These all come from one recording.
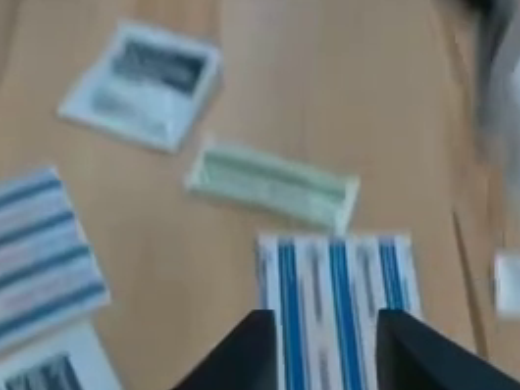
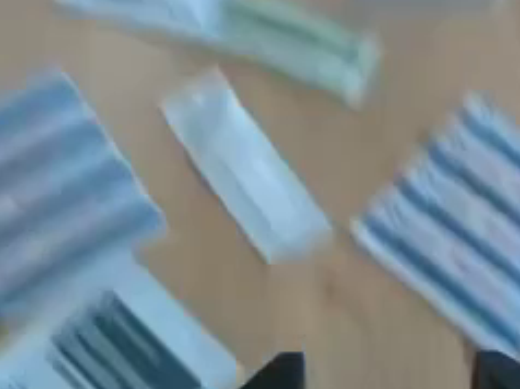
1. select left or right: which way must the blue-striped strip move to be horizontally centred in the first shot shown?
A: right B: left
B
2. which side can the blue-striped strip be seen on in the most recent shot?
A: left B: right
B
